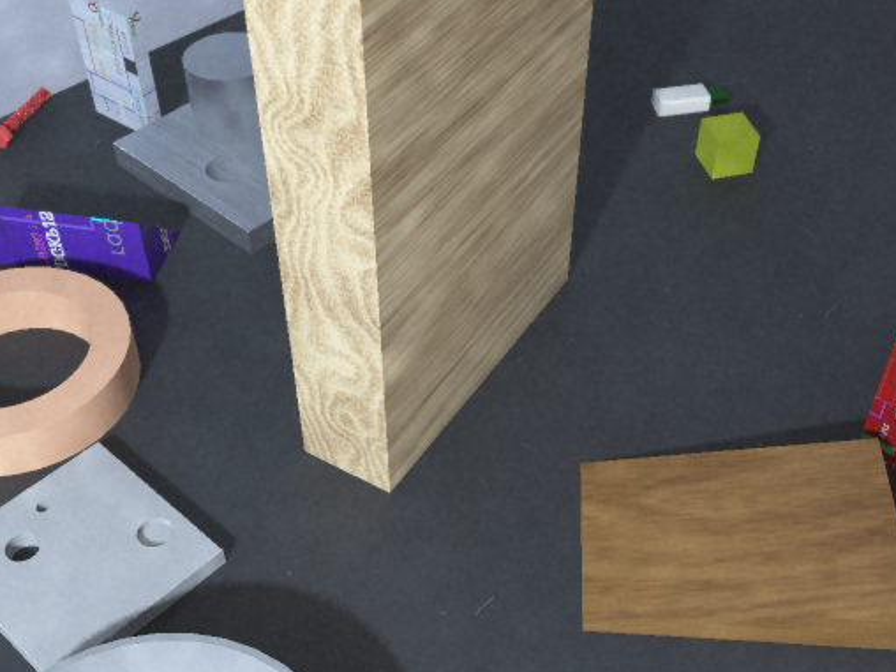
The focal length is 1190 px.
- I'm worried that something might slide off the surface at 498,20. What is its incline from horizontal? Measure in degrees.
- 90 degrees
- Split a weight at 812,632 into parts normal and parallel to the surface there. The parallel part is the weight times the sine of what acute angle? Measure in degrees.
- 90 degrees
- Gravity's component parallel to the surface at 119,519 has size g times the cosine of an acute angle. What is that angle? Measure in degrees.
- 90 degrees
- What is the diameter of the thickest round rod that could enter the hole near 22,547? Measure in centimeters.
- 1.4 centimetres
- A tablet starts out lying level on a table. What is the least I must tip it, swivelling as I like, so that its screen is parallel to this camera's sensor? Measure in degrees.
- 46 degrees
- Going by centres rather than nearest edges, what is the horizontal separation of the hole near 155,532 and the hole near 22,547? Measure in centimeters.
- 5.2 centimetres
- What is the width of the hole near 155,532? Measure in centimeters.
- 1.5 centimetres
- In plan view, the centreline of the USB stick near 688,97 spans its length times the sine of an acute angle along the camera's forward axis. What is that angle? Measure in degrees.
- 12 degrees
